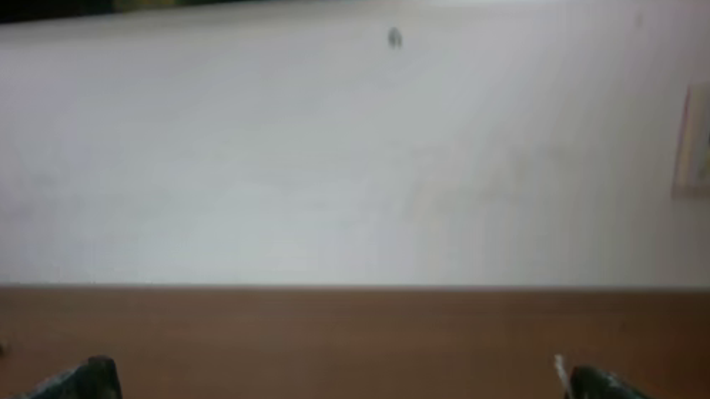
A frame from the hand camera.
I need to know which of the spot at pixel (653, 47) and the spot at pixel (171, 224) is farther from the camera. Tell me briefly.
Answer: The spot at pixel (171, 224), it's more distant.
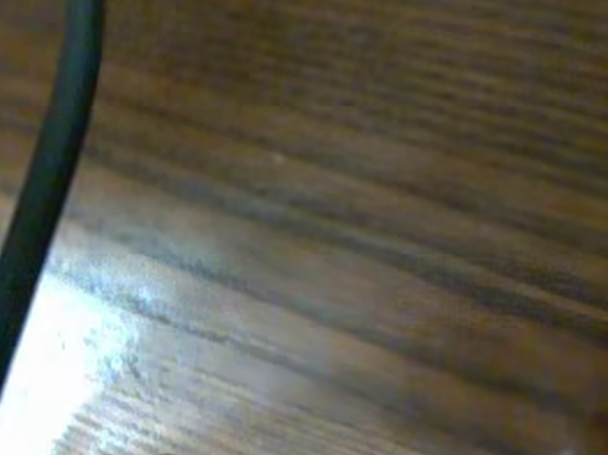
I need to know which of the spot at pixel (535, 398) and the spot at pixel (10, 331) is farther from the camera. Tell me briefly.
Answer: The spot at pixel (10, 331), it's more distant.
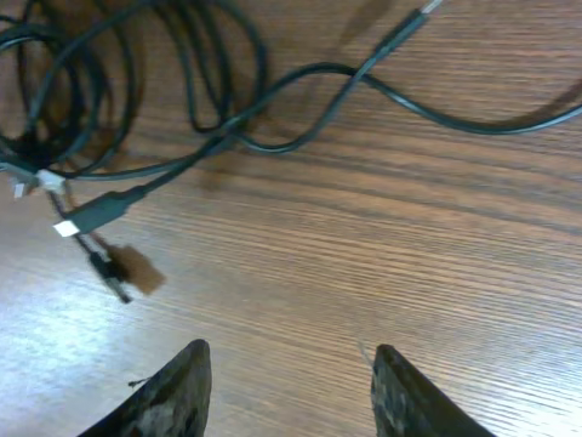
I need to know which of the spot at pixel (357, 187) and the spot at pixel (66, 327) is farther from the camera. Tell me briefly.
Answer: The spot at pixel (66, 327), it's more distant.
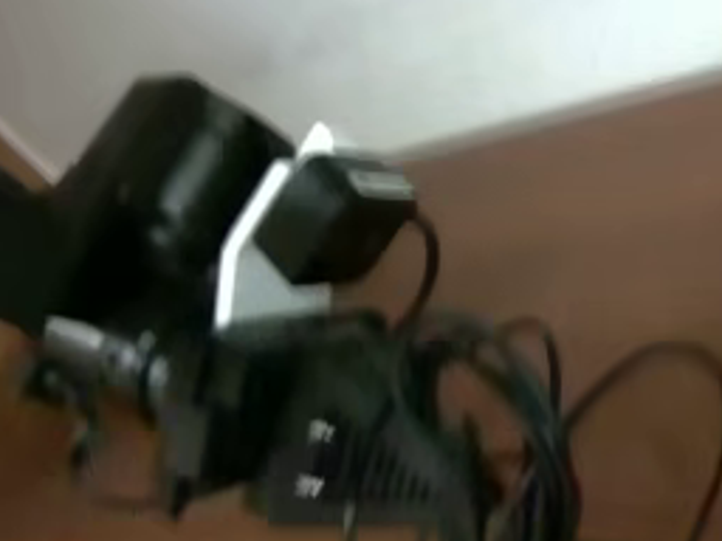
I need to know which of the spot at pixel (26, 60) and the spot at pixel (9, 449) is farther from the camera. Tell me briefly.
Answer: The spot at pixel (26, 60), it's more distant.
